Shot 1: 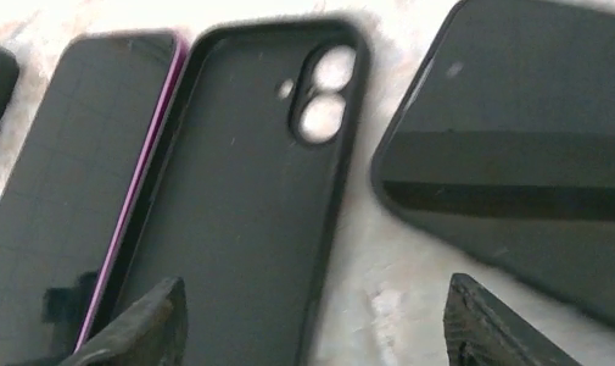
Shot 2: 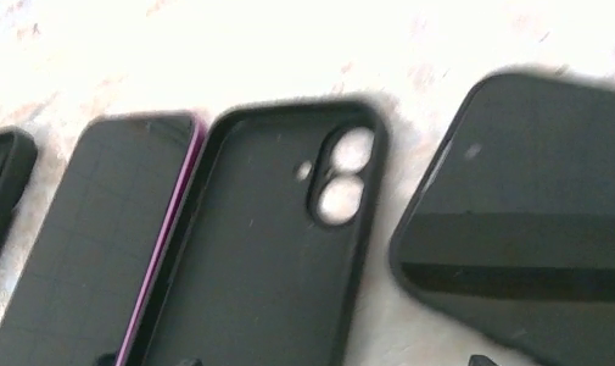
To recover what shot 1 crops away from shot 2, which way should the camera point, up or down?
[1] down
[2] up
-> [2] up
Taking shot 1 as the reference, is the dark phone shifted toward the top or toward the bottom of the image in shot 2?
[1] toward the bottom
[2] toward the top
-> [1] toward the bottom
